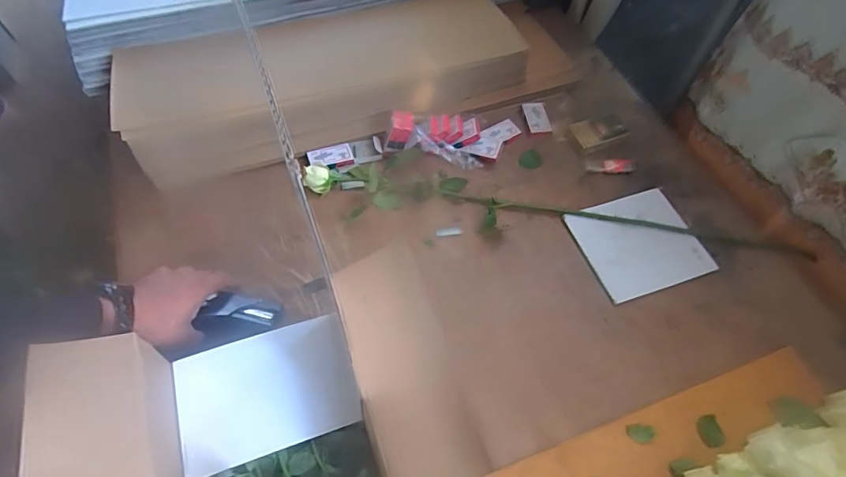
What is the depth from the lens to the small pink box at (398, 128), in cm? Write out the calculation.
Opposite edges: (404, 111), (396, 150)
Real span across the view ~ 6.4 cm
Apparent span = sqrt((404 - 396)**2 + (150 - 111)**2) = 40 px
Focal length ~ 470 px
Depth = focal length * real span / apparent span = 470 * 6.4 / 40 = 75.2 cm
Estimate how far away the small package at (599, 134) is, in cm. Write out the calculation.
Opposite edges: (574, 138), (623, 122)
Real span across the view ~ 8.8 cm
Apparent span = sqrt((623 - 574)**2 + (138 - 122)**2) = 52 px
Depth = focal length * real span / apparent span = 470 * 8.8 / 52 = 79.5 cm
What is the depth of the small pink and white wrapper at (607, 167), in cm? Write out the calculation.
Opposite edges: (585, 166), (635, 166)
Real span across the view ~ 8.4 cm
Apparent span = 635 - 585 = 50 px
Depth = focal length * real span / apparent span = 470 * 8.4 / 50 = 79.0 cm
